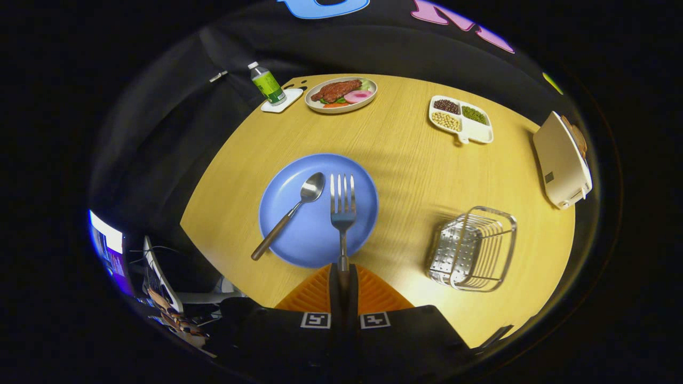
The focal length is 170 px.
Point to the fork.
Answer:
[343,205]

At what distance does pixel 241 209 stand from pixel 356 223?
0.245m

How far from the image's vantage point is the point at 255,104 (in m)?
0.733

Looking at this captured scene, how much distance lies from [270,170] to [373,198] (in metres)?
0.231

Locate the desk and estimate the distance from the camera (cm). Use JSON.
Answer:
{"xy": [405, 160], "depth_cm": 28.9}

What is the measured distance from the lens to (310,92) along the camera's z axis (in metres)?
0.414

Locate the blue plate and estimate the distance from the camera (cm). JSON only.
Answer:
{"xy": [299, 240], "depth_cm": 26.2}

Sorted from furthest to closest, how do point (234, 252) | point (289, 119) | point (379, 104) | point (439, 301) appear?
point (289, 119), point (379, 104), point (234, 252), point (439, 301)

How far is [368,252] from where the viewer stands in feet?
0.794

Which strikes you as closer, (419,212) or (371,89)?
(419,212)

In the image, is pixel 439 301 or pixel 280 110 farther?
pixel 280 110

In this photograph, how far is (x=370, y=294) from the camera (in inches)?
3.63

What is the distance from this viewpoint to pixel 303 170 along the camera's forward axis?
0.308 meters

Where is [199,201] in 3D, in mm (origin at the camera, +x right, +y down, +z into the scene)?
(-418, 8, 373)

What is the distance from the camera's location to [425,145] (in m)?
0.294

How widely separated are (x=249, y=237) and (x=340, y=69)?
2.299ft

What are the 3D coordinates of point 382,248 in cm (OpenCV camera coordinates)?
(5.3, 8.2, 23.9)

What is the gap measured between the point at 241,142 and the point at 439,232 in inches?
21.43

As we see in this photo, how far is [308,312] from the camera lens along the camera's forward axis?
0.214 ft

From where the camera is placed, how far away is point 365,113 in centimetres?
36.1
